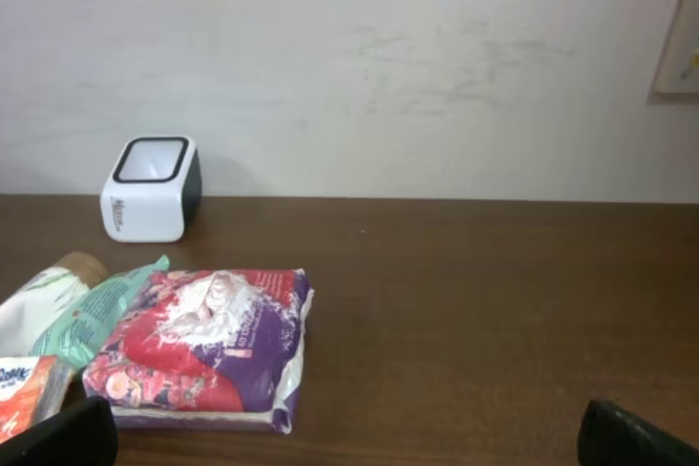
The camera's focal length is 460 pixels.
Question: From the camera's view, does the mint-green packet at pixel (71, 339) add to the count of things on the gripper's right side?
Answer: no

Question: To bring the mint-green packet at pixel (71, 339) to the middle of the view, should the viewport pan left or right?
Answer: left

